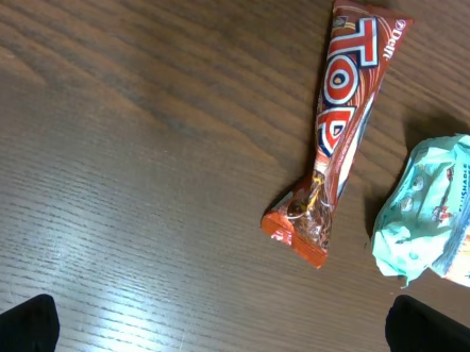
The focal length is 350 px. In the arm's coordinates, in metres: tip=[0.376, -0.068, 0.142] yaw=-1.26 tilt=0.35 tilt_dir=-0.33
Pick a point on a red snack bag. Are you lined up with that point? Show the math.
Red snack bag: pixel (369, 28)
Going straight down, the gripper lands at: (175, 204)
Error right in the picture ≈ 0.117 m
Error up in the picture ≈ 0.113 m
Picture right, in the arm's axes = (cos(yaw), sin(yaw)) = (cos(-1.26), sin(-1.26)) = (0.306, -0.952)
Picture up, in the arm's axes = (-sin(yaw), cos(yaw)) = (0.952, 0.306)
Move = error right × picture right + error up × picture up = 0.117 × (0.306, -0.952) + 0.113 × (0.952, 0.306) = (0.143, -0.077) m
Goal = tip + move = (0.376, -0.068) + (0.143, -0.077) = (0.519, -0.145) m
Distance to move = √(0.143² + (-0.077)²) = 0.162 m
Lined up (within 0.02 m)? 0.162 ≥ 0.02, so no
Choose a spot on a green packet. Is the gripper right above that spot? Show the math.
Green packet: pixel (416, 221)
Going straight down, the gripper lands at: (175, 204)
Error right in the picture ≈ 0.165 m
Error up in the picture ≈ -0.011 m
Picture right, in the arm's axes = (cos(yaw), sin(yaw)) = (cos(-1.26), sin(-1.26)) = (0.306, -0.952)
Picture up, in the arm's axes = (-sin(yaw), cos(yaw)) = (0.952, 0.306)
Move = error right × picture right + error up × picture up = 0.165 × (0.306, -0.952) + (-0.011) × (0.952, 0.306) = (0.040, -0.160) m
Goal = tip + move = (0.376, -0.068) + (0.040, -0.160) = (0.416, -0.228) m
Distance to move = √(0.040² + (-0.160)²) = 0.165 m
Lined up (within 0.02 m)? 0.165 ≥ 0.02, so no
